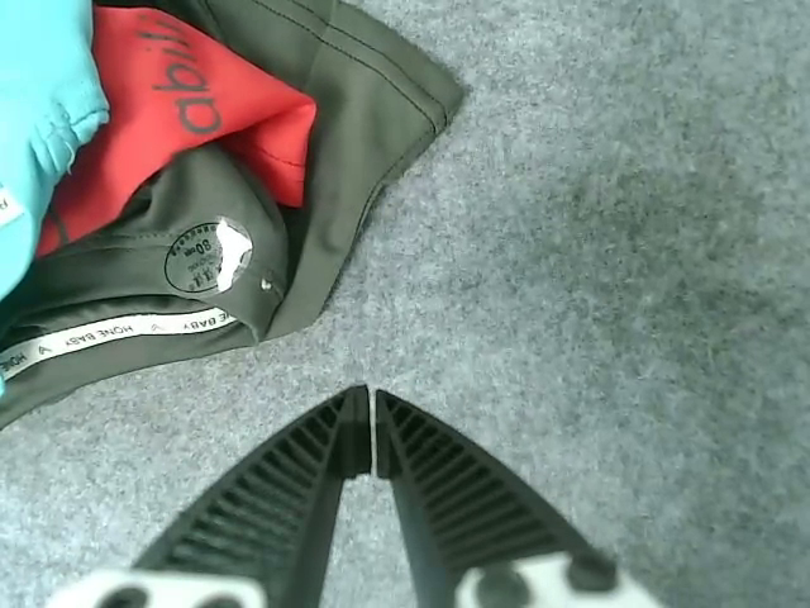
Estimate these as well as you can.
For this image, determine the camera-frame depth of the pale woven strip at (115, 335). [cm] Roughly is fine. 21
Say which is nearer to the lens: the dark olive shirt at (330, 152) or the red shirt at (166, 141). red shirt
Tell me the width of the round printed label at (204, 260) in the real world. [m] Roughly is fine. 0.02
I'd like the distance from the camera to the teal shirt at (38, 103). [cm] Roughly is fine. 16
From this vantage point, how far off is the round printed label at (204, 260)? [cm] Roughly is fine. 20
